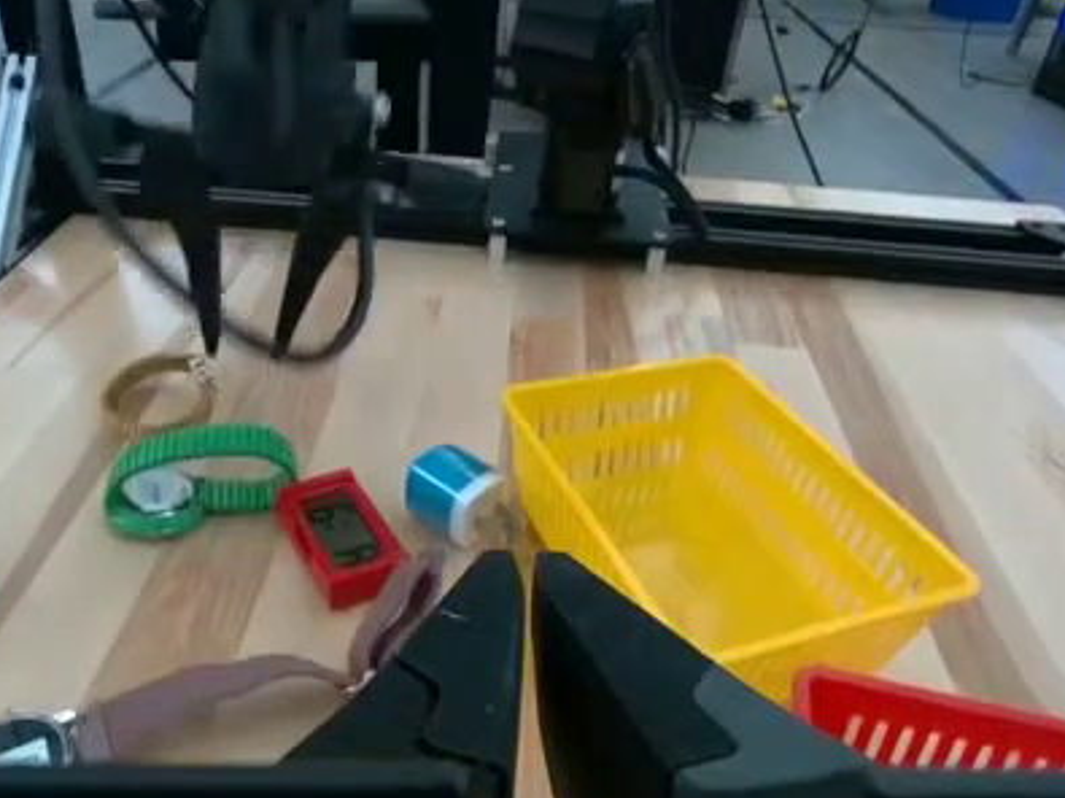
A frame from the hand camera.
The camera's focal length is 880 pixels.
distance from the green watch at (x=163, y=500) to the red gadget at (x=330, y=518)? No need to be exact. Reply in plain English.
The distance is about 7 cm.
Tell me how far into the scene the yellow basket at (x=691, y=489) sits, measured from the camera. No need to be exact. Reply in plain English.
The yellow basket at (x=691, y=489) sits about 39 cm away.
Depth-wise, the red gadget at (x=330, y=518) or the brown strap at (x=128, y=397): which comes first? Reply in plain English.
The nearer one is the red gadget.
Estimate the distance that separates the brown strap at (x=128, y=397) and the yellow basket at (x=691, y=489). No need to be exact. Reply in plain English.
They're about 28 cm apart.
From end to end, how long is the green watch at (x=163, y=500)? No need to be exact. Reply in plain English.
Best guess, 8 cm.
